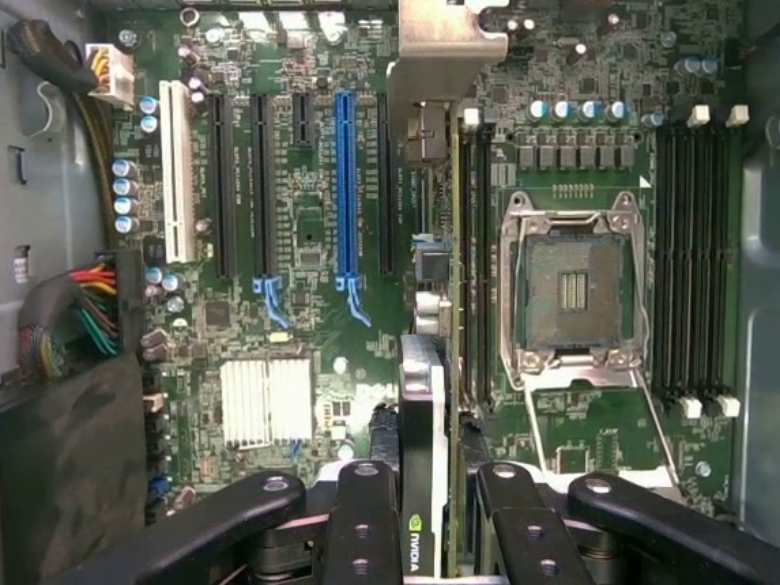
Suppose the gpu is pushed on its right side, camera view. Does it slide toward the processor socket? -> no
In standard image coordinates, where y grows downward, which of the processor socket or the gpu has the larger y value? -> the gpu
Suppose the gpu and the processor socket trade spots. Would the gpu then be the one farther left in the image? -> no
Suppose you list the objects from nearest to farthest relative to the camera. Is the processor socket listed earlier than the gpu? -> no
